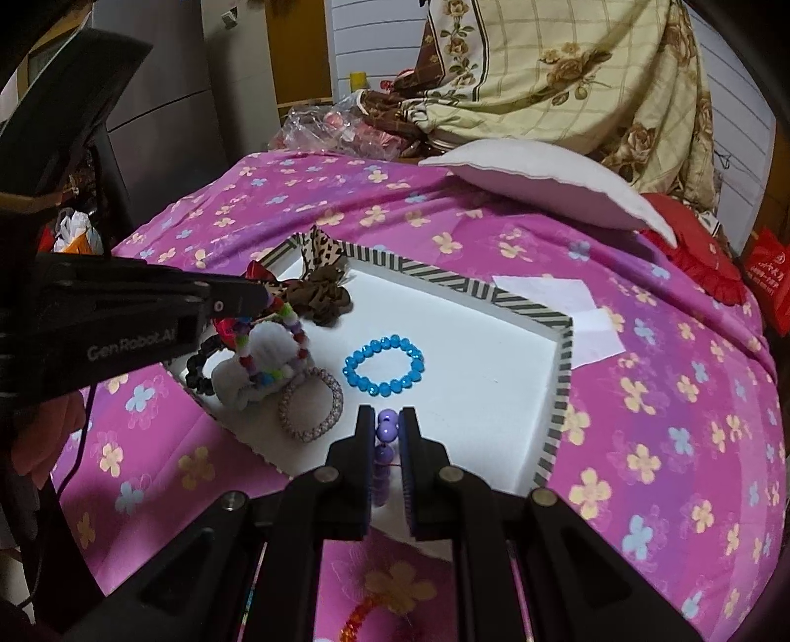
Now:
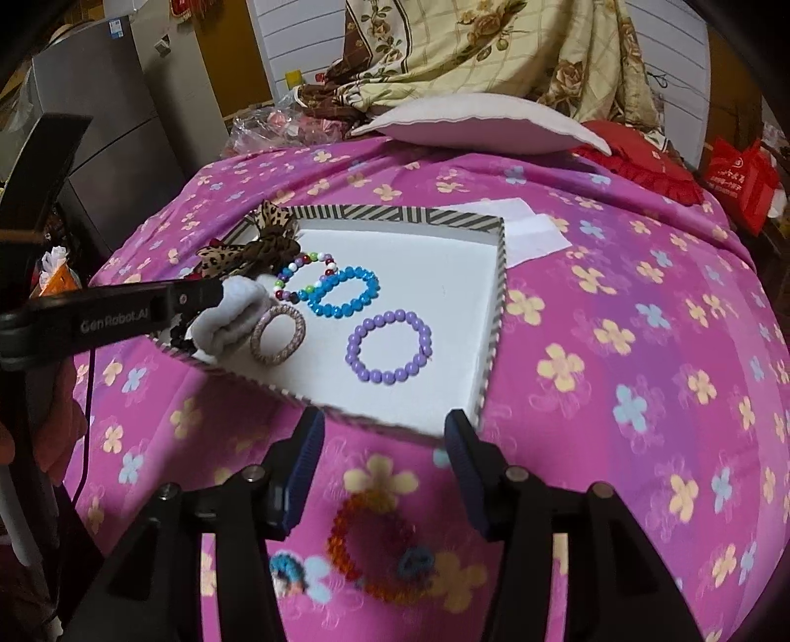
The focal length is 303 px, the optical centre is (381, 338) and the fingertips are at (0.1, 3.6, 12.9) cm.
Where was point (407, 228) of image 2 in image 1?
[467, 301]
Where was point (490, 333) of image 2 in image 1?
[542, 449]
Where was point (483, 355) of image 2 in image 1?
[528, 472]
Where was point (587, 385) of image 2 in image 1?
[608, 514]
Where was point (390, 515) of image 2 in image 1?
[405, 616]
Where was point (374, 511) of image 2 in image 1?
[390, 610]
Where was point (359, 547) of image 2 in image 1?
[370, 639]
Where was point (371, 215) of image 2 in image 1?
[432, 277]
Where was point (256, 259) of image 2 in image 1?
[304, 304]
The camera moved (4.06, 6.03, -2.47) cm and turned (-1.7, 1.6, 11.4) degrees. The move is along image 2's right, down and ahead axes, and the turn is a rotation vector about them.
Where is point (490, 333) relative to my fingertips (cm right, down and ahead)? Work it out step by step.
In image 1: (542, 449)
Lens distortion: too large to triangulate
Estimated depth ≈ 20.6 cm
Right of the camera ≈ 7.8 cm
Down from the camera ≈ -0.3 cm
Offset = (right, down, depth) − fingertips = (7.8, -0.3, 20.6) − (0.1, 3.6, 12.9) = (7.7, -3.9, 7.7) cm
If I closed now, would that point be between the fingertips? no
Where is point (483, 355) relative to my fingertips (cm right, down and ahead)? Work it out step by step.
In image 1: (528, 472)
Lens distortion: too large to triangulate
Estimated depth ≈ 21.5 cm
Right of the camera ≈ 7.6 cm
Down from the camera ≈ 1.3 cm
Offset = (right, down, depth) − fingertips = (7.6, 1.3, 21.5) − (0.1, 3.6, 12.9) = (7.5, -2.3, 8.6) cm
If I closed now, would that point be between the fingertips? no
